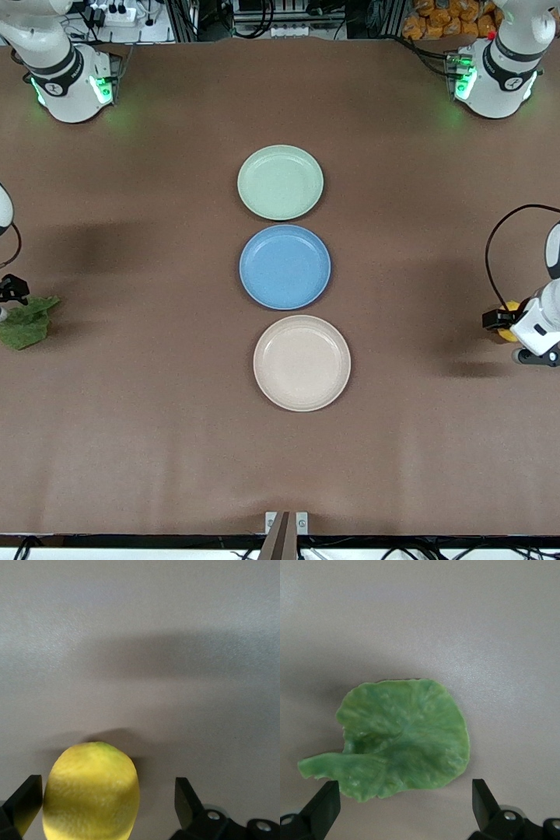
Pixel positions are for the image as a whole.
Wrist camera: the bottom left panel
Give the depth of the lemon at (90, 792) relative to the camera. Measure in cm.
About 12 cm
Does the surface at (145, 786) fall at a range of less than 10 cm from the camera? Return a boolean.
False
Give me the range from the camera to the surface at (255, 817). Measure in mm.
About 196 mm
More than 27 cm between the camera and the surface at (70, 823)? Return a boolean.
False
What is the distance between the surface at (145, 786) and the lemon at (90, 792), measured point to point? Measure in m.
About 0.07 m
